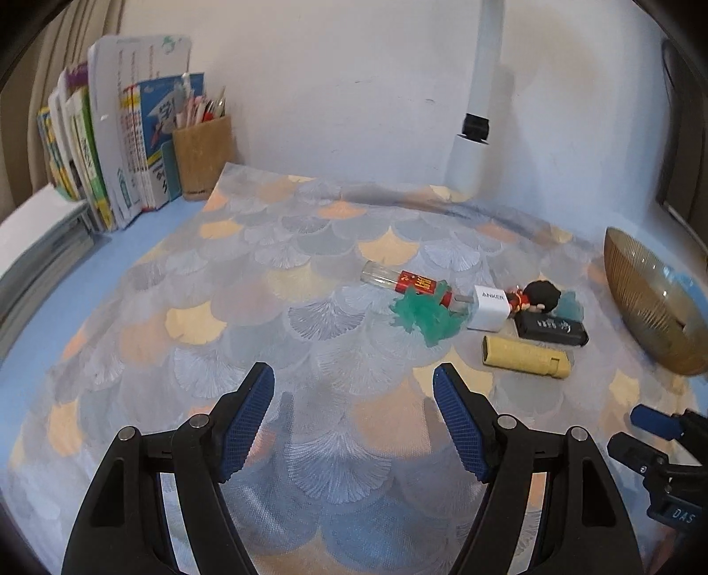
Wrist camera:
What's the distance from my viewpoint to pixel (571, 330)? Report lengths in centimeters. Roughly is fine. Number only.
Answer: 18
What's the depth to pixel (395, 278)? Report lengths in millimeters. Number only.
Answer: 231
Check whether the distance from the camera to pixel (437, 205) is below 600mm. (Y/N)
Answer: Y
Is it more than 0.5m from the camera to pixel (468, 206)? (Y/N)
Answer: N
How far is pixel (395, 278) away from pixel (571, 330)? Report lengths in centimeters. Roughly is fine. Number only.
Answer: 17
